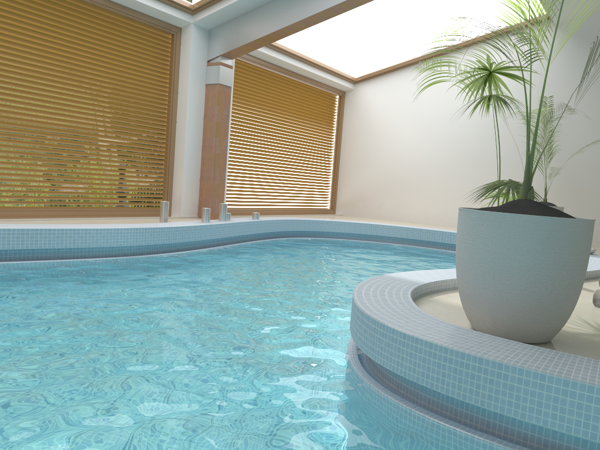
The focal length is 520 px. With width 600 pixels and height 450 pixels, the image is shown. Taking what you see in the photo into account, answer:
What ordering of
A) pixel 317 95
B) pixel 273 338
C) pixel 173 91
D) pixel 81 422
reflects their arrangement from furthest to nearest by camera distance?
pixel 317 95
pixel 173 91
pixel 273 338
pixel 81 422

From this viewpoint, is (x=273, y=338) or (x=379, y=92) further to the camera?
(x=379, y=92)

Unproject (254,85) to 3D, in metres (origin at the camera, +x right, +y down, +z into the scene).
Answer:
(-0.91, -2.76, 10.25)

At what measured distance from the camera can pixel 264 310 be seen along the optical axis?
3.90m

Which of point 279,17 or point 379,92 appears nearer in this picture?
point 279,17

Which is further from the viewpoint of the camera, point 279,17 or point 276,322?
point 279,17

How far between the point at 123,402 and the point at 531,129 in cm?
914

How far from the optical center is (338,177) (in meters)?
12.8

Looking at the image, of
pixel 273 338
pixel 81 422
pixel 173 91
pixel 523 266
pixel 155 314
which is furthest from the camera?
pixel 173 91

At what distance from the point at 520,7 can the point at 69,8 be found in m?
6.36

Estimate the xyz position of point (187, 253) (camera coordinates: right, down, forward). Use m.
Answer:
(-1.38, 0.35, 6.41)

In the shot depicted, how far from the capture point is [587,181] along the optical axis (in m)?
9.83

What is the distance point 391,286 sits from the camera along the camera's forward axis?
343cm

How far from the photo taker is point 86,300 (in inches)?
149

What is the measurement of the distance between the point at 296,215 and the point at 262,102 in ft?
8.00

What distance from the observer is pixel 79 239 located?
5.34 m

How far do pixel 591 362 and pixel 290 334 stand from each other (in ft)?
5.76

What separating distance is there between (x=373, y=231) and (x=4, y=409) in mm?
7825

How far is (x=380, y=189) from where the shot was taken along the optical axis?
12.2 m

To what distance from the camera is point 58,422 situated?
6.45 ft

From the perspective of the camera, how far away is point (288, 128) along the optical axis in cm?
1130

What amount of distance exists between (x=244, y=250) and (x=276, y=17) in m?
3.49

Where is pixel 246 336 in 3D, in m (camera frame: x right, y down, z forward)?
(-0.33, 0.69, 3.21)
